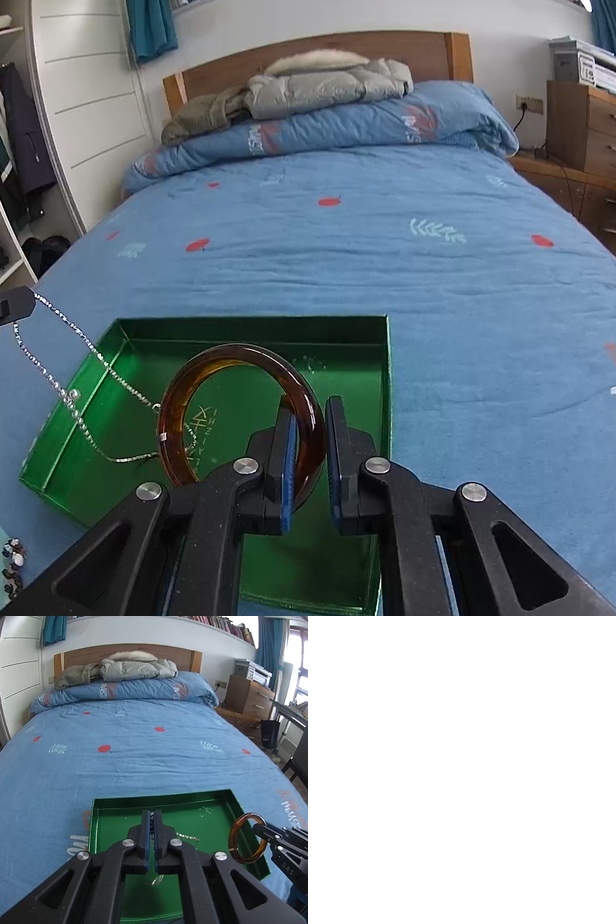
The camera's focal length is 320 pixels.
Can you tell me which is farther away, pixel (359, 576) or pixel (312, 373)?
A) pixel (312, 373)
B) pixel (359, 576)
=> A)
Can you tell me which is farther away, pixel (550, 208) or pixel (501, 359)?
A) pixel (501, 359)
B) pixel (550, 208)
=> B)
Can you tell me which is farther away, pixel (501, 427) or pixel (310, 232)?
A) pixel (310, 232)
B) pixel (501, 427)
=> A)
